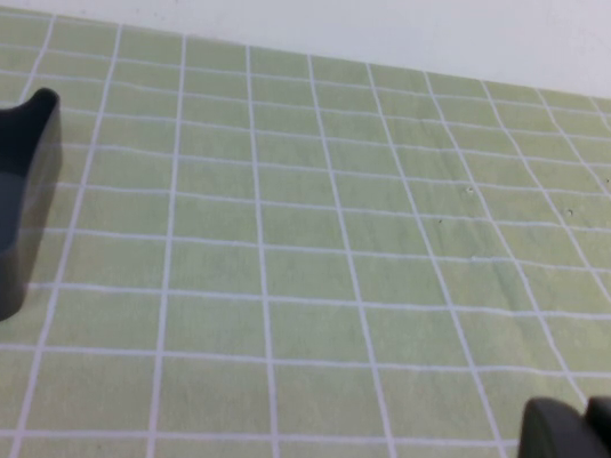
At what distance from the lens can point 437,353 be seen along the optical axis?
14.54 inches

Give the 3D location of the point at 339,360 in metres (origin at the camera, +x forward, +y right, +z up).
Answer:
(0.350, 0.017, -0.067)

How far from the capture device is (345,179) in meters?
0.48

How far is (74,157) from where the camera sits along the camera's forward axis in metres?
0.44

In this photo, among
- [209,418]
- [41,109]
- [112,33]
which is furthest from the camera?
[112,33]

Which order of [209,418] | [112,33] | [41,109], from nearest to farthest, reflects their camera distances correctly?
1. [209,418]
2. [41,109]
3. [112,33]

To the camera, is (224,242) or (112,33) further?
(112,33)

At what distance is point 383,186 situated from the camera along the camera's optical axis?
488 mm

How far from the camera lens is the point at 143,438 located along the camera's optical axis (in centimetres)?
29.1

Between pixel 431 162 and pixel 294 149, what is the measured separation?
0.350 feet

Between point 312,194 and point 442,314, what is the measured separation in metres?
0.12

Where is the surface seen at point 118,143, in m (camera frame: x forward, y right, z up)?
(0.460, -0.123, 0.056)

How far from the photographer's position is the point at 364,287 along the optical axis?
399 millimetres

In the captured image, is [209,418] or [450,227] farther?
[450,227]

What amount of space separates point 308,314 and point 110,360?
0.11 meters

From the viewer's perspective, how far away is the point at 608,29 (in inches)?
25.23

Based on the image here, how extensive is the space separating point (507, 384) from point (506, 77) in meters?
0.38

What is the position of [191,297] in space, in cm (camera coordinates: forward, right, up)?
(36.2, -6.0, -3.6)

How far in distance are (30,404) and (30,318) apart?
2.01 inches

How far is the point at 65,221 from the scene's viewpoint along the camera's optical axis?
389mm

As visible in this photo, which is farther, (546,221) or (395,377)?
(546,221)

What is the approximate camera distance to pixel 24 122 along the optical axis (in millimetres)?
420

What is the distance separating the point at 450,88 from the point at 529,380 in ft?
1.13
